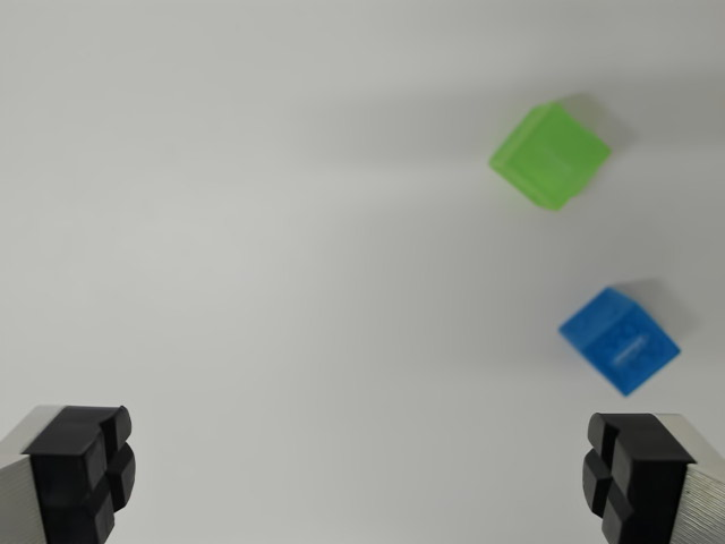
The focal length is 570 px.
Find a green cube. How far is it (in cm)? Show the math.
Location: (549, 158)
Opposite edges: (517, 128), (585, 185)
Size in pixels = sqrt((585 - 517)^2 + (185 - 128)^2) = 89 px
Real size: about 6.5 cm
Depth = focal length * real size / size in pixels = 570 * 6.5 / 89 = 41.6 cm
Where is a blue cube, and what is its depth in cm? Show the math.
Location: (613, 331)
Opposite edges: (594, 365), (646, 313)
Size in pixels = sqrt((646 - 594)^2 + (365 - 313)^2) = 74 px
Real size: about 5.4 cm
Depth = focal length * real size / size in pixels = 570 * 5.4 / 74 = 41.6 cm
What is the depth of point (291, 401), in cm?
49.7
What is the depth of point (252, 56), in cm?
44.5
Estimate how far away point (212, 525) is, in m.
0.521
